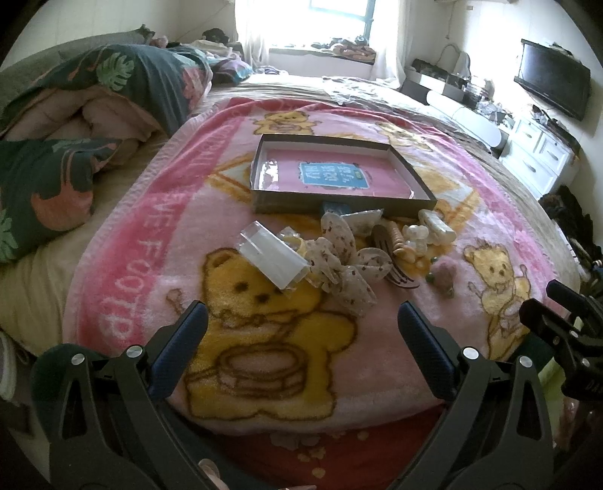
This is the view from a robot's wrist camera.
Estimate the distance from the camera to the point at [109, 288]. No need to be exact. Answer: around 21 centimeters
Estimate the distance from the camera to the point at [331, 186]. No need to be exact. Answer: around 39 centimeters
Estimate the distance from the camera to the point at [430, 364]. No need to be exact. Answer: around 7 centimeters
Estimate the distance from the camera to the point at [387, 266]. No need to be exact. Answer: around 25 centimeters
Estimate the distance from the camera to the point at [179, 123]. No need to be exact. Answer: around 48 centimeters
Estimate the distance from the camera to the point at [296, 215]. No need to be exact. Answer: around 33 centimeters
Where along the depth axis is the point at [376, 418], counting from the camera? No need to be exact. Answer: around 19 centimeters
